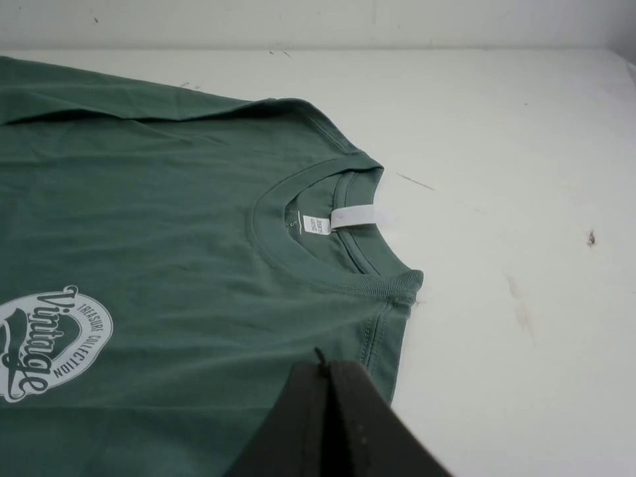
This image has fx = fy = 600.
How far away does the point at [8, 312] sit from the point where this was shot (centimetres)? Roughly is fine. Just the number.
34
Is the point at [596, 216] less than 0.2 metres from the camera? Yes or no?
no
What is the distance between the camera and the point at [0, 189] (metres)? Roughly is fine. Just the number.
0.46
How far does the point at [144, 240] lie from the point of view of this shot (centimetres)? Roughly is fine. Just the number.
41
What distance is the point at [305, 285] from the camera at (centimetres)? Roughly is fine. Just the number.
37
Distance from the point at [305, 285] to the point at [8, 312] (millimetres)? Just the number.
173
